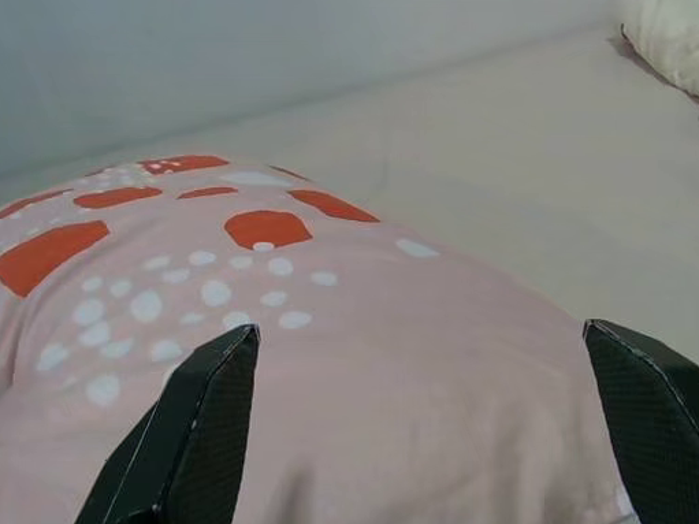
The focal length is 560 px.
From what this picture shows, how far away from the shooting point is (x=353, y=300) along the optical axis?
243mm

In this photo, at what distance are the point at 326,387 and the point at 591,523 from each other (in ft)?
0.312

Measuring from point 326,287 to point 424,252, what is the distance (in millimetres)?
59

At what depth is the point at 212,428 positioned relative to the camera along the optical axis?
0.085 m

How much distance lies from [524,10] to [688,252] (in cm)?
60.1

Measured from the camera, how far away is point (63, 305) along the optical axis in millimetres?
267

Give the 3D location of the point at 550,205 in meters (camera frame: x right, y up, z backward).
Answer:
(0.194, 0.054, -0.525)

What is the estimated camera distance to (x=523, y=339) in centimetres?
21.7

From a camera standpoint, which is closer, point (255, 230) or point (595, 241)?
point (255, 230)

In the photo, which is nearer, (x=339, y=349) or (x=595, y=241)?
(x=339, y=349)

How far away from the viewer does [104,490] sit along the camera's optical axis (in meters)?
0.072

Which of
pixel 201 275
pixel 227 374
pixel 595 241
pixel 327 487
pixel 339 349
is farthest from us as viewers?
pixel 595 241

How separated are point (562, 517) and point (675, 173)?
1.468 ft

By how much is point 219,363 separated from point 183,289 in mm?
176

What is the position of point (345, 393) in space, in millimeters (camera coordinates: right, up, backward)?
(-1, -45, -192)

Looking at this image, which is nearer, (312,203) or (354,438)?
(354,438)

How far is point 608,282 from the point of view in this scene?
1.377ft

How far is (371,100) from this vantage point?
2.965ft

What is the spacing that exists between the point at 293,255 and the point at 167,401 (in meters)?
0.190

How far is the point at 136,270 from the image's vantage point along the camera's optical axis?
0.921ft

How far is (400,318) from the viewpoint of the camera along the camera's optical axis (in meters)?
0.225

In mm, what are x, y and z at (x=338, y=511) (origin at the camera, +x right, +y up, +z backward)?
(-3, -71, -158)

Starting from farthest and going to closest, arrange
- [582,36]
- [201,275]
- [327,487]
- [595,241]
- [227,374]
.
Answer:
1. [582,36]
2. [595,241]
3. [201,275]
4. [327,487]
5. [227,374]
